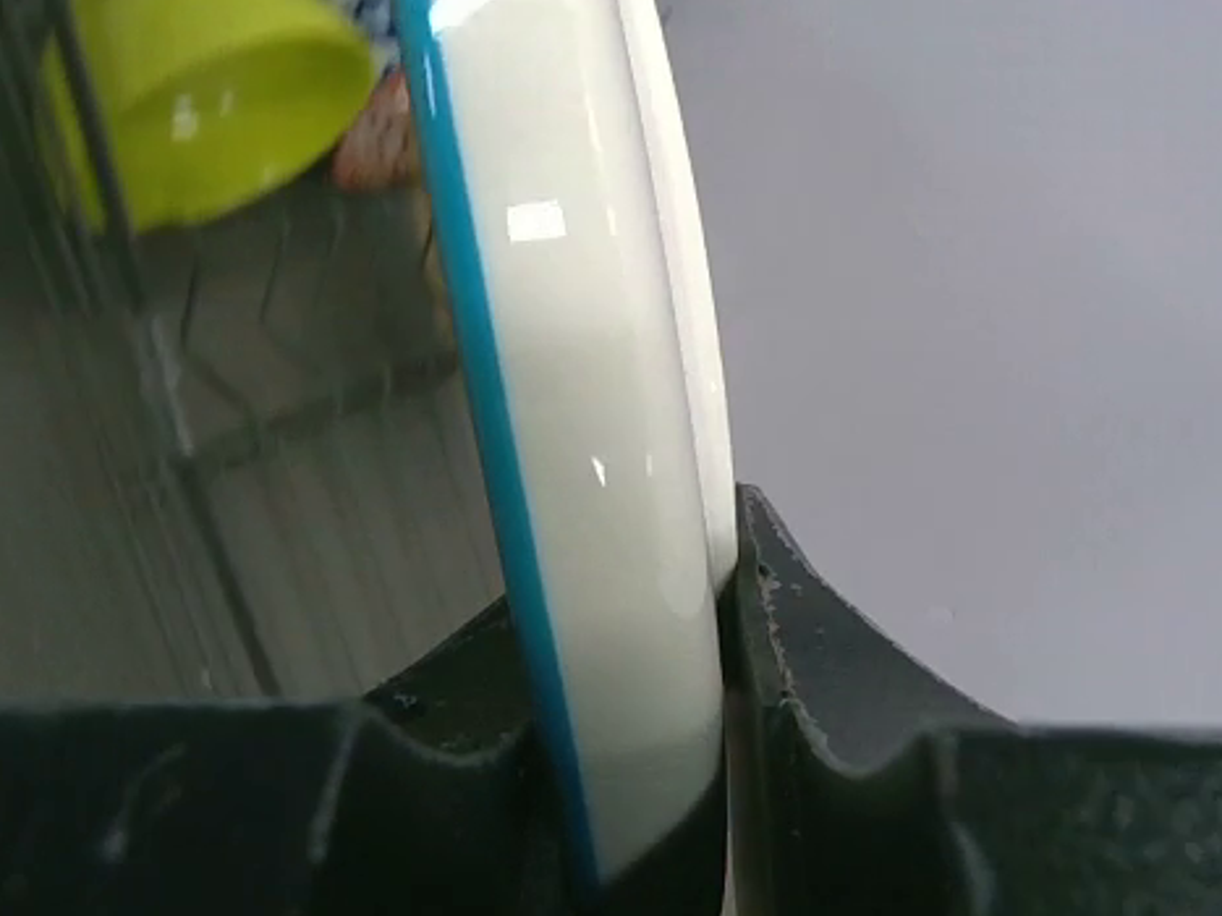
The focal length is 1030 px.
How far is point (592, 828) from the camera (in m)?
0.078
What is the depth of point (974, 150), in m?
0.626
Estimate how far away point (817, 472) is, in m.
0.712
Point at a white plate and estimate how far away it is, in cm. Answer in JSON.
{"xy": [514, 53], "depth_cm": 6.7}
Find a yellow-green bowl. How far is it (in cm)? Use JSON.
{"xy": [228, 71], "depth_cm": 33.6}
